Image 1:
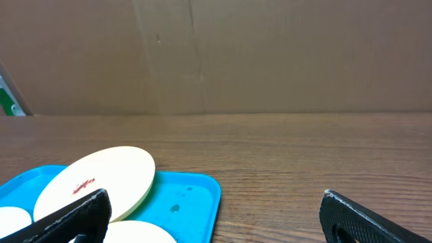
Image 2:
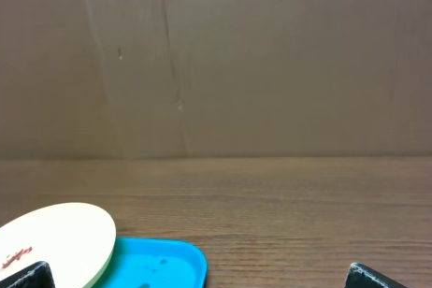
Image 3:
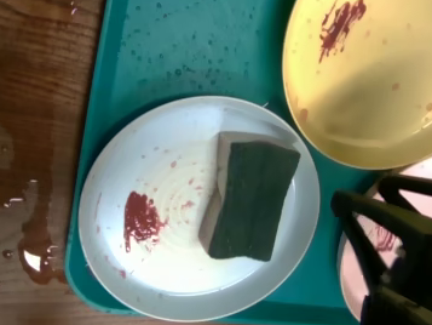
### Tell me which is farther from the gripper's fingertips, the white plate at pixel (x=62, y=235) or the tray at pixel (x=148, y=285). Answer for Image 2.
the white plate

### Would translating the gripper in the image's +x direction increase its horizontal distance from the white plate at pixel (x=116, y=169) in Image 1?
yes

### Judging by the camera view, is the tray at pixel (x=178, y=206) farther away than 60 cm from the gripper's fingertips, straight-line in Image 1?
no

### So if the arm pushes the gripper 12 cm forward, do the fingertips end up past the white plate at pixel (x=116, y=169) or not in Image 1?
no

